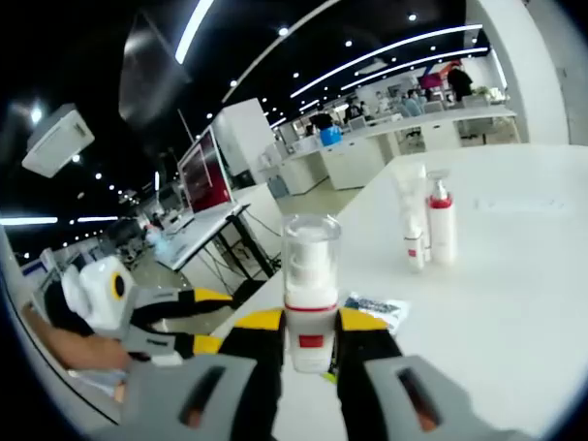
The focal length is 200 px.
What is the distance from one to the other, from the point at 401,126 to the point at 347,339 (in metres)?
2.74

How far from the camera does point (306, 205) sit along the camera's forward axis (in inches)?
128.17

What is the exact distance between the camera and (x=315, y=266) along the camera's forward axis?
85mm

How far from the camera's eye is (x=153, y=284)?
3059 mm

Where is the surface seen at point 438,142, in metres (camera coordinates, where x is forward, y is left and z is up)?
(1.685, -1.562, 0.857)

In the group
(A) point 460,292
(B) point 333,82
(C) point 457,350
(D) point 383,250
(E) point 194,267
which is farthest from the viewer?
(B) point 333,82

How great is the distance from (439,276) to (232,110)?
4.92m

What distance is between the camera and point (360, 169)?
2739 mm

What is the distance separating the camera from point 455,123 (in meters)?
1.49

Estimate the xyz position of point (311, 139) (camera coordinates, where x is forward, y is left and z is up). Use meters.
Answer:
(3.371, -0.293, 1.437)

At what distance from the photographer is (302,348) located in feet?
0.35

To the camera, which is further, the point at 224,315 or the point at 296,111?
the point at 296,111

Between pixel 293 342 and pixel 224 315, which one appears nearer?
pixel 293 342

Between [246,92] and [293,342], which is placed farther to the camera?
[246,92]

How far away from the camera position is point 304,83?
182.14 inches

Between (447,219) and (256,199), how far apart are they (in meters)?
1.87

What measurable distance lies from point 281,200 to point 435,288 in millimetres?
4087

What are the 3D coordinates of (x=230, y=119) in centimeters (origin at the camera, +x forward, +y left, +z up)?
(403.4, 148.2, 226.7)

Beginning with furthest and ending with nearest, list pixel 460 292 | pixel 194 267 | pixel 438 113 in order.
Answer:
pixel 438 113 → pixel 194 267 → pixel 460 292

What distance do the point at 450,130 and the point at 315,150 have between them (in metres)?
2.08

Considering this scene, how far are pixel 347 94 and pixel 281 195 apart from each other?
345.5 centimetres

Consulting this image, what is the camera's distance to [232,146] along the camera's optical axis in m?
4.42

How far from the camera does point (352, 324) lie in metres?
0.09
